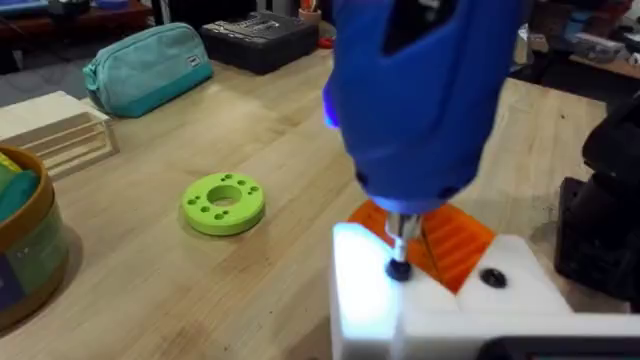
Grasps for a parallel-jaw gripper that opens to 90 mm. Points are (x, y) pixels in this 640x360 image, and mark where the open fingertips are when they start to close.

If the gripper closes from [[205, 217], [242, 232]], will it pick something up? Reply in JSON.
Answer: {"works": false, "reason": "finger_hits_object"}

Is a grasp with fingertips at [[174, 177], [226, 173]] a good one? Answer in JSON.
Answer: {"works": false, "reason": "misses"}

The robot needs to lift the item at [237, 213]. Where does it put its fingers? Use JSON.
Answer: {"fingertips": [[223, 204], [227, 248]]}

